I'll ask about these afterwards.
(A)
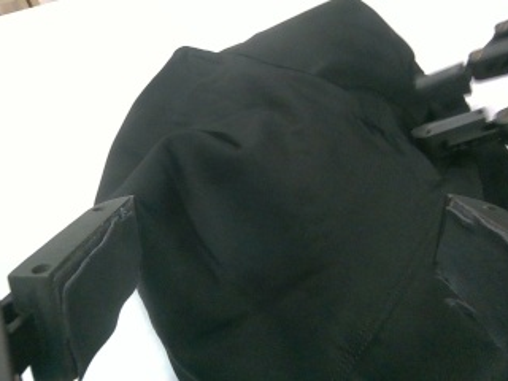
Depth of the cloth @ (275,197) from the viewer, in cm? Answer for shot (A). 17.5cm
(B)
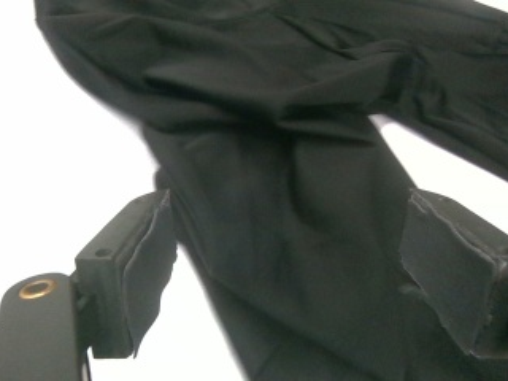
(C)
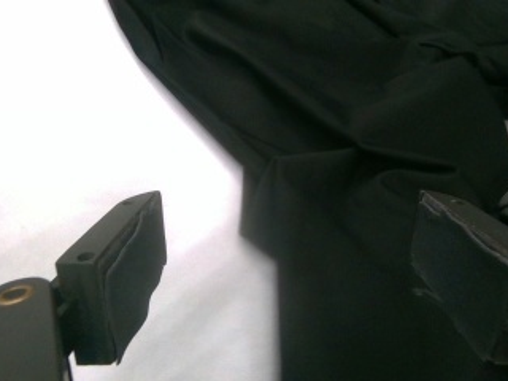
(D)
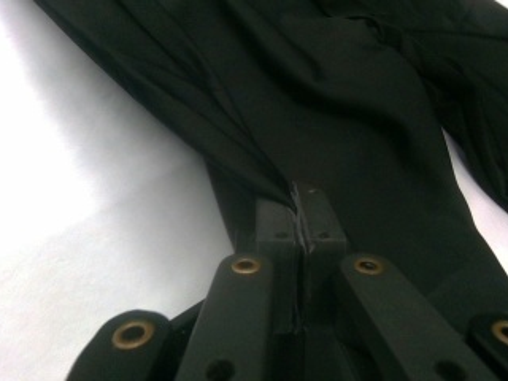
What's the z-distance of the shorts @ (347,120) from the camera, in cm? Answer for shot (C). 20.0cm
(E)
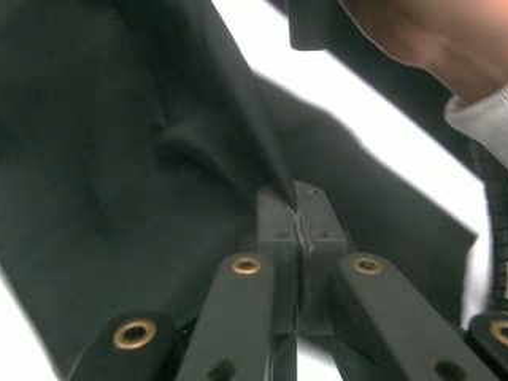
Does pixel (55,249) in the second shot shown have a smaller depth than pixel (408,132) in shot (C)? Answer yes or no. yes
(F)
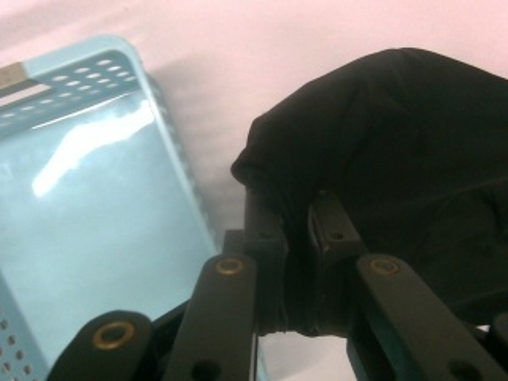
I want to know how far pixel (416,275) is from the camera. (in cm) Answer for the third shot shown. 16.2cm
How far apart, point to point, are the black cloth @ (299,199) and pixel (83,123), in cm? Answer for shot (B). 12.8cm
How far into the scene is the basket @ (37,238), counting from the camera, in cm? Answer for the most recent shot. 29.9cm
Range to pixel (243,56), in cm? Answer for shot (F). 28.4cm
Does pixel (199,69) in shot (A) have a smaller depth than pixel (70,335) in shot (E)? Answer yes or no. no
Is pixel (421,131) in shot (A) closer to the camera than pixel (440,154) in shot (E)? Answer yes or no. yes
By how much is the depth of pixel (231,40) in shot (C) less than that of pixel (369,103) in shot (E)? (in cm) 15.6cm
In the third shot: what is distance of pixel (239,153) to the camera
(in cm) 18.4cm
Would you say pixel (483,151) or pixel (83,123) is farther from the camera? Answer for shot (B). pixel (483,151)
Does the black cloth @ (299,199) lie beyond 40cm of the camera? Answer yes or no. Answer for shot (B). no
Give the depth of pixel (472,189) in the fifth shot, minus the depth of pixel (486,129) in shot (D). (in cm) 13.2cm
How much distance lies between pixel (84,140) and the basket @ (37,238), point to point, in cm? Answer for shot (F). 9.8cm
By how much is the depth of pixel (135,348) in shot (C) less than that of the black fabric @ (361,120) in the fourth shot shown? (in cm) 5.3cm
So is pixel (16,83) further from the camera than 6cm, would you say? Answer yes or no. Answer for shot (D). yes
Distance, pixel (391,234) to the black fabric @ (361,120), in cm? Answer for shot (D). 6.3cm
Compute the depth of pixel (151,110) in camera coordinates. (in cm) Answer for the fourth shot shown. 14.9cm
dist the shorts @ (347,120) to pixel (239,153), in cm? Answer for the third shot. 6.7cm
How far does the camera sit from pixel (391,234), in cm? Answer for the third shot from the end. 17.1cm
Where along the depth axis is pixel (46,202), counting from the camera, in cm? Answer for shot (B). 16.6cm
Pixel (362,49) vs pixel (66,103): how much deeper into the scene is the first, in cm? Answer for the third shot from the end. 6.1cm
